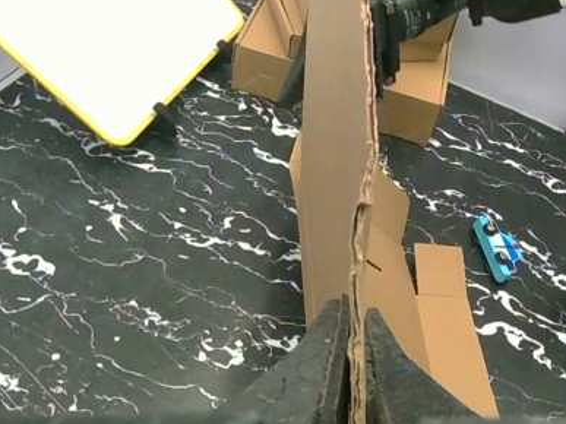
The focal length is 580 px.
Operator: How long does the box located at (262,66) measure from end to end? Spell it out.
Robot: Ninety-three millimetres.
Operator: distance camera the box located at (262,66)
Spell it out.
Robot: Six hundred ninety-four millimetres.
Operator: Report the depth value at the small blue toy car. Spell it out.
Robot: Six hundred thirty-one millimetres.
Operator: How wide is the box located at (262,66), so I know how far to open the claw? Spell it out.
Robot: Fifty-nine millimetres.
